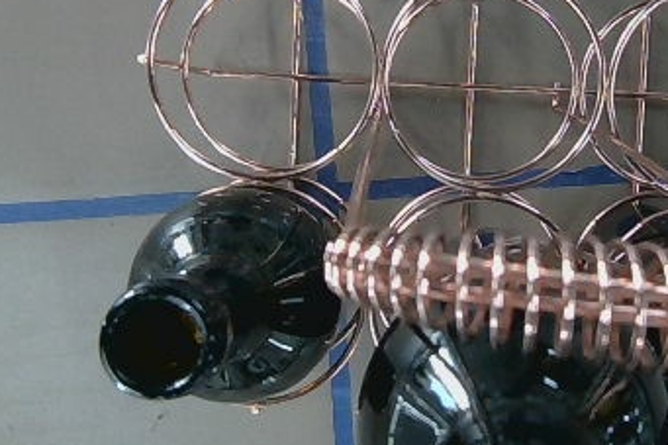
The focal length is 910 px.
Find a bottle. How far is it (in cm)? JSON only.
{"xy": [226, 314], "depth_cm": 22.0}
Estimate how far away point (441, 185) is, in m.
0.458
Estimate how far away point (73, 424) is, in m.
0.462
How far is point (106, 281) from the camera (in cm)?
45.7
